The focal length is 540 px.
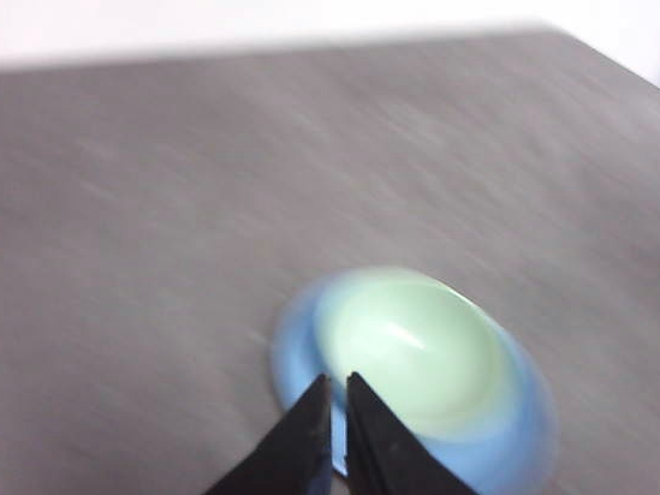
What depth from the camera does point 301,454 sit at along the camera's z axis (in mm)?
86

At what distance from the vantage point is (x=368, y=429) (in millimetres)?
93

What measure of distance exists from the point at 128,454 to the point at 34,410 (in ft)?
0.243

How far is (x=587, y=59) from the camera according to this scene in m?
1.051

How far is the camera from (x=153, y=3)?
741 millimetres

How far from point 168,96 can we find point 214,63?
0.380 ft

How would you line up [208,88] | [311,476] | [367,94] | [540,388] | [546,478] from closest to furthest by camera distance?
[311,476], [546,478], [540,388], [208,88], [367,94]

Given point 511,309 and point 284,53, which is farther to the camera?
point 284,53

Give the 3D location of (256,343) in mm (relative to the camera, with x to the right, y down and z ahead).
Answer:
(-60, 78, 445)

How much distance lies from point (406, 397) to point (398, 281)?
94 mm

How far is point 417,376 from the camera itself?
44.0cm

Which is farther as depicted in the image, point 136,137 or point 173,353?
point 136,137

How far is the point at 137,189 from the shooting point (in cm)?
56.4

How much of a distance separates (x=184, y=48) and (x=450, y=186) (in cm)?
43.7

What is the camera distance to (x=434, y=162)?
69.3 centimetres

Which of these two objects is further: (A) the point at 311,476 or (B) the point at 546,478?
(B) the point at 546,478

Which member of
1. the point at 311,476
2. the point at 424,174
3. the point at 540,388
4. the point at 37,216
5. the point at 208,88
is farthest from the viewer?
the point at 208,88

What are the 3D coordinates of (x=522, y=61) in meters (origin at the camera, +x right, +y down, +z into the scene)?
(0.345, -0.333, 0.985)

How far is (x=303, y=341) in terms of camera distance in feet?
1.448

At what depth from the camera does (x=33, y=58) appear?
0.706 metres

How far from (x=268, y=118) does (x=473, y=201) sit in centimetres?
27.9

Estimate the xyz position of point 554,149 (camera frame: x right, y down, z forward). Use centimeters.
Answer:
(31.7, -13.8, 77.2)

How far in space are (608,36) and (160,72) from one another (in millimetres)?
1161
